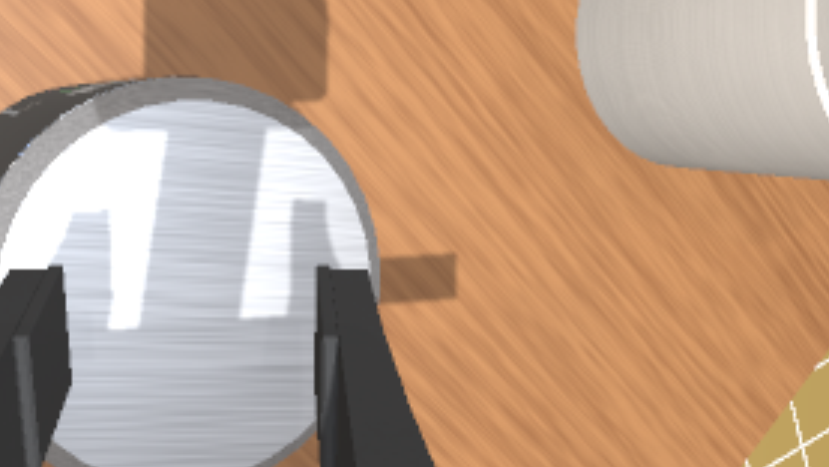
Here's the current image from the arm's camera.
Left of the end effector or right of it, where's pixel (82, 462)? left
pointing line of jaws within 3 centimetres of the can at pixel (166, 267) yes
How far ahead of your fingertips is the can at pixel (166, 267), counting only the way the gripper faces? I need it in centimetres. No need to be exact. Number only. 5
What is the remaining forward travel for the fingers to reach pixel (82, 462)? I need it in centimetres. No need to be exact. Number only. 3
